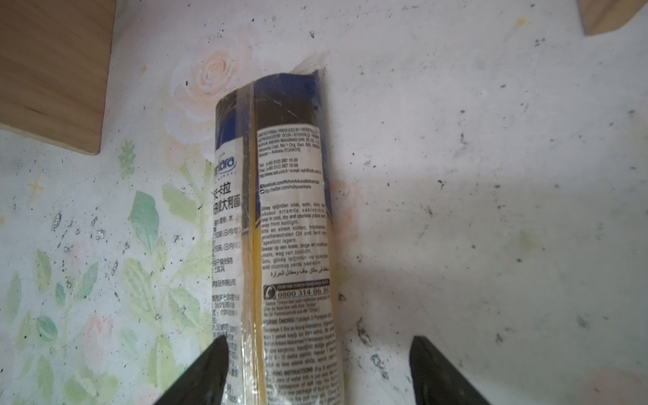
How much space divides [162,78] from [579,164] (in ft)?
1.002

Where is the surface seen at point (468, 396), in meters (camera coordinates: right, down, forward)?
(0.038, 0.047, 0.063)

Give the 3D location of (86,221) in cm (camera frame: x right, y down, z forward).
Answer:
(-22.6, 1.7, 22.8)

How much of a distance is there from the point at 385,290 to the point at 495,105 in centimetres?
11.4

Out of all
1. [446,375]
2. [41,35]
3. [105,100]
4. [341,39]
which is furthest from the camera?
[105,100]

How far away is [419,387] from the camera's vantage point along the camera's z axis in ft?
0.268

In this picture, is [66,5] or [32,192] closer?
[66,5]

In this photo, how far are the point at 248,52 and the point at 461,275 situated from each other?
8.35 inches

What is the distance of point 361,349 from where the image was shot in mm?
138

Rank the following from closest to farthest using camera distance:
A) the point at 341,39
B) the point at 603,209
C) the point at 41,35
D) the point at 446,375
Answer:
the point at 446,375 → the point at 603,209 → the point at 341,39 → the point at 41,35

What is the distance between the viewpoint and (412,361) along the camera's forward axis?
0.287 ft

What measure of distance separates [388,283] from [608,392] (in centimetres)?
9.9

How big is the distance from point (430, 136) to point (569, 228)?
0.255ft

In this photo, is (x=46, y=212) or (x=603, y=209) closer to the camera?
(x=603, y=209)

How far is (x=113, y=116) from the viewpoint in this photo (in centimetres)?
23.9

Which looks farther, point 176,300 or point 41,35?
point 41,35

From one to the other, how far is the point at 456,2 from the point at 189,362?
0.284 metres

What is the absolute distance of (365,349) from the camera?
5.40 inches

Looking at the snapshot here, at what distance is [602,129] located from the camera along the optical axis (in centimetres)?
12.2

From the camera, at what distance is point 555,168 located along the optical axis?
0.125 metres

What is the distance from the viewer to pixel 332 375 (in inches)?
4.63

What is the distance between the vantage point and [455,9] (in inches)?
6.04

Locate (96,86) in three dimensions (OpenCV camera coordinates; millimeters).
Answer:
(-225, -107, 240)
